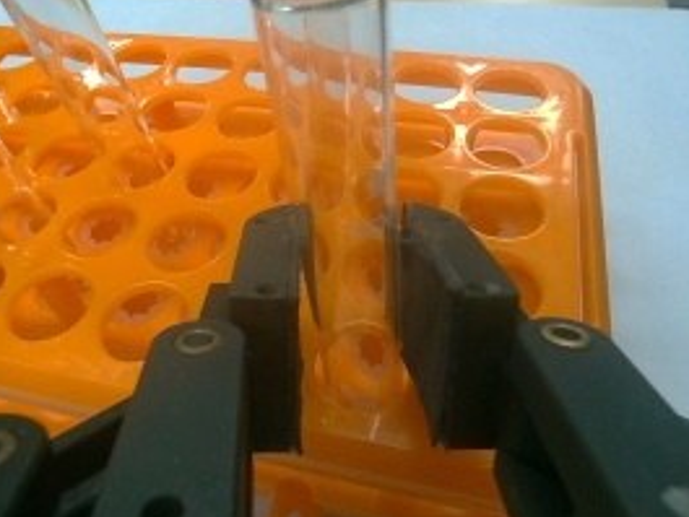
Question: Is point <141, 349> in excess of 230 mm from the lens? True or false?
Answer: false

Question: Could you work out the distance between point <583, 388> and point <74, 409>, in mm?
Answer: 92 mm

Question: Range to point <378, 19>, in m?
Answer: 0.070 m

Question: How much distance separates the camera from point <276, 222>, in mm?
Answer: 97 mm

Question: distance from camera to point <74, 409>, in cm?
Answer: 10.8 cm

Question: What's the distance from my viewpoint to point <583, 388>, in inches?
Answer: 2.6 in

